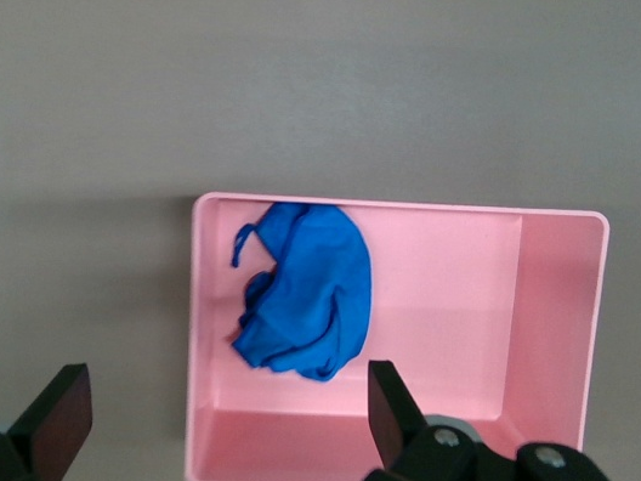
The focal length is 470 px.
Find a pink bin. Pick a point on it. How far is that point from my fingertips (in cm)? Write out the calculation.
Where the fingertips would meet: at (229, 369), depth: about 16.4 cm
Pink bin: at (488, 290), depth: about 46.9 cm
Forward = object depth - fingertip depth = 46.9 - 16.4 = 30.5 cm
Right of the fingertips: about 24.0 cm
Down from the fingertips: about 3.3 cm
Total distance = sqrt(forward^2 + right^2 + down^2) = sqrt(30.5^2 + 24.0^2 + 3.3^2) = 39.0 cm
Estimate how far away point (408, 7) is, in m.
0.44
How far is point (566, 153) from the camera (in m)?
0.46
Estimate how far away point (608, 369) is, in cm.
48.3
